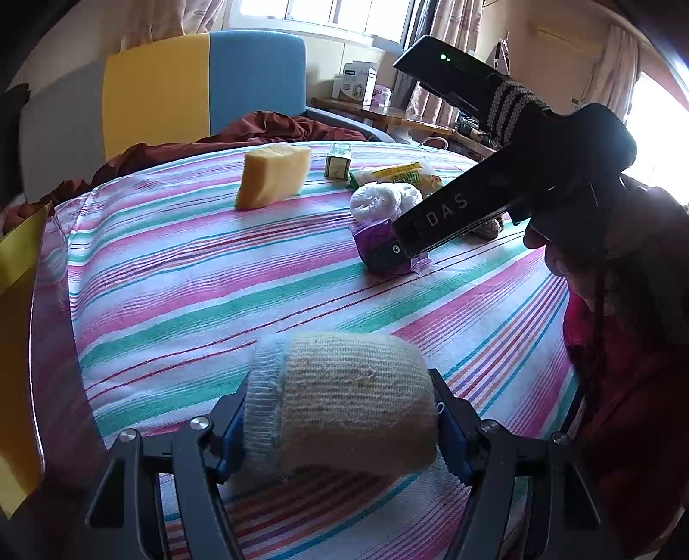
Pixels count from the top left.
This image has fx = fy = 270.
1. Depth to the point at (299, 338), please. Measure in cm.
10 cm.
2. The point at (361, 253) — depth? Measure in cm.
18 cm, roughly.
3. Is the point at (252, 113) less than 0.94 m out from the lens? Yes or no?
yes
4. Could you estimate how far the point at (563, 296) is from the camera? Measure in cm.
Roughly 22 cm.
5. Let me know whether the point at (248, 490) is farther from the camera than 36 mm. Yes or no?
yes
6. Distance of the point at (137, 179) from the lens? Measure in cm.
I'd estimate 25 cm.
